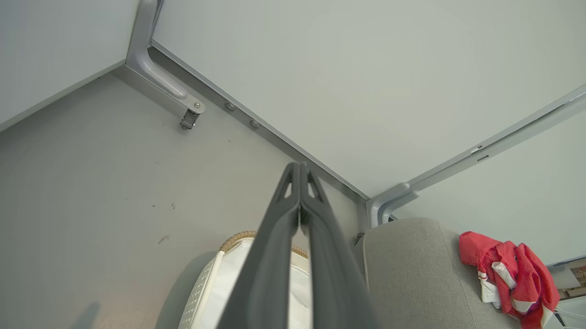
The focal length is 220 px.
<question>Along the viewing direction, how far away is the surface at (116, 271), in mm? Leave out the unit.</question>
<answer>396</answer>
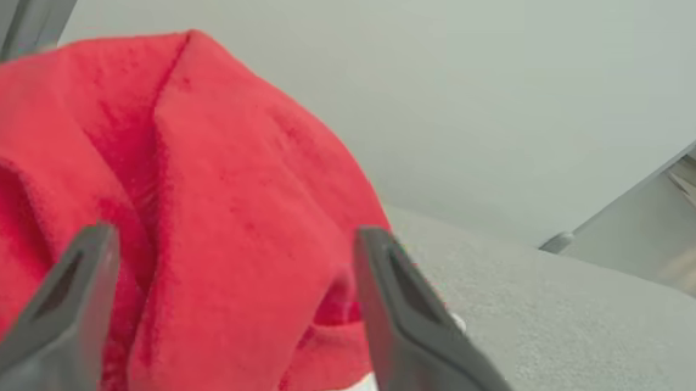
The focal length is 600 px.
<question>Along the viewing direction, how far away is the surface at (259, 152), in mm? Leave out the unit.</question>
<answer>168</answer>
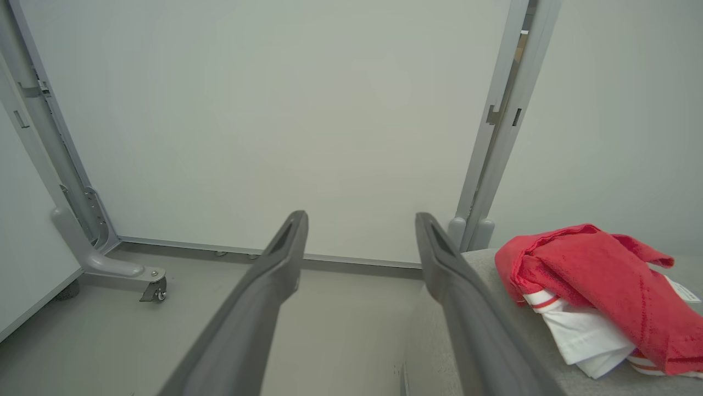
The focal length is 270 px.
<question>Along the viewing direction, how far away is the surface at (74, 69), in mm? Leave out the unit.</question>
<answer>557</answer>
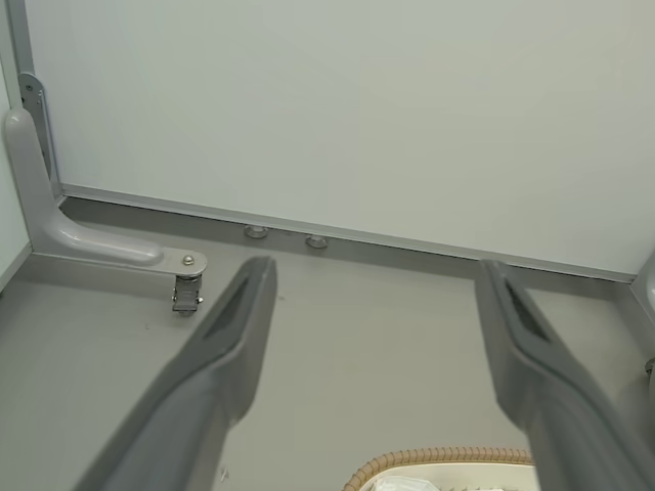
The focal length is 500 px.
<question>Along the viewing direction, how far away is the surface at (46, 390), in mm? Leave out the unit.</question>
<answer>602</answer>
